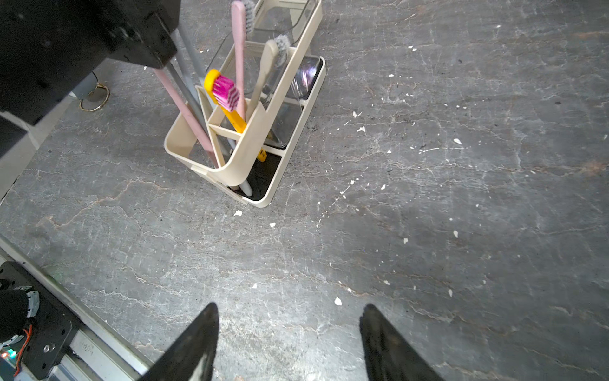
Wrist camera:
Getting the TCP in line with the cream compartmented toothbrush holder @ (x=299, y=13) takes 0 inches to the right and 6 inches up.
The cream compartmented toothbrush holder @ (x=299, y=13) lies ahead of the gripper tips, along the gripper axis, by 11 inches.
